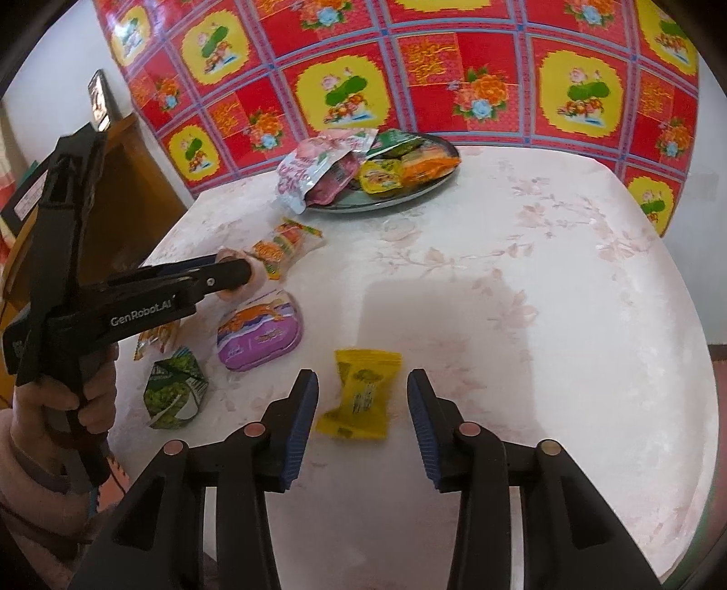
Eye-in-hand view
Input: So how far away from us is the purple jelly cup seen at (x=258, y=334) in this picture?
Output: 6.4 inches or so.
Input: What is the range offset of the dark plate seen at (x=427, y=186) behind pixel (x=583, y=446)?
Output: Estimated 4.6 inches.
Input: how much farther is pixel (x=274, y=105) compared to the green folded packet seen at (x=174, y=388)
Output: Close to 6.0 inches.
